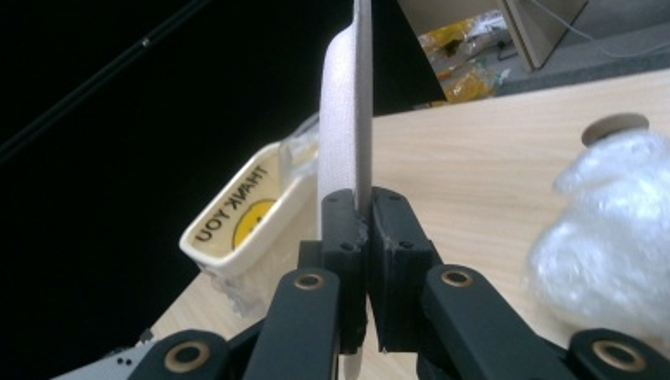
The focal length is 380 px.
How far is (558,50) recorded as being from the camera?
169.8 centimetres

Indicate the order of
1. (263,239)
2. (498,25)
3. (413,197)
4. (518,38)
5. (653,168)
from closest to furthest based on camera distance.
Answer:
1. (653,168)
2. (263,239)
3. (413,197)
4. (518,38)
5. (498,25)

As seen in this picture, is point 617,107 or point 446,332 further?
point 617,107

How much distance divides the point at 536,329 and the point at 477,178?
185 millimetres

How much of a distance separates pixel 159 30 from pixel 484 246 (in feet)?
4.211

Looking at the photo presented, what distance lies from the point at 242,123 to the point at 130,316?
79.4 cm

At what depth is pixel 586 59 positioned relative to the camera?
60.51 inches

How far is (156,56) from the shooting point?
123.6 cm

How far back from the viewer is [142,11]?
120.8 centimetres

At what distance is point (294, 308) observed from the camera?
0.209 ft

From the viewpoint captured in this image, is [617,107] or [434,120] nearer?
[617,107]

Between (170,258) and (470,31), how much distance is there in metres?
2.099

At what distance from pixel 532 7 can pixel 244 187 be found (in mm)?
1713

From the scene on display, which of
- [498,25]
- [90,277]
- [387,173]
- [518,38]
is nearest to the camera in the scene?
[387,173]

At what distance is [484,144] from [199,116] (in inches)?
43.84

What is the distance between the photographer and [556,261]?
0.768 ft

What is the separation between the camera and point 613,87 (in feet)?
1.269

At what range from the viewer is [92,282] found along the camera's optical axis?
1211 mm

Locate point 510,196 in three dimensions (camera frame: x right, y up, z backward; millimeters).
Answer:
(169, -6, -365)

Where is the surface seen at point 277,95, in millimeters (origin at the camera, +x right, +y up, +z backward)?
(-227, 368, -1467)

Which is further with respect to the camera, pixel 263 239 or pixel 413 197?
pixel 413 197

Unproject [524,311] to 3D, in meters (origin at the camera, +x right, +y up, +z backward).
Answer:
(0.138, -0.089, -0.276)

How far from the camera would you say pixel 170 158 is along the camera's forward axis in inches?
50.76
